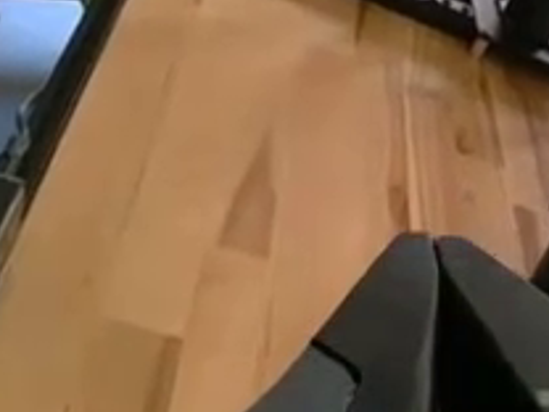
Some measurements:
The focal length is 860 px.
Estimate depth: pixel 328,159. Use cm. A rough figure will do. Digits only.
59

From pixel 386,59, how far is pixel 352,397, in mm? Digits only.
669

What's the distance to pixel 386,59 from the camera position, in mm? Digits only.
714

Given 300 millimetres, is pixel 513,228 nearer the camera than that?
no

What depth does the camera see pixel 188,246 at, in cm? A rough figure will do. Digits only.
49

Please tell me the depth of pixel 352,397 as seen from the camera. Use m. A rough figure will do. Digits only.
0.07

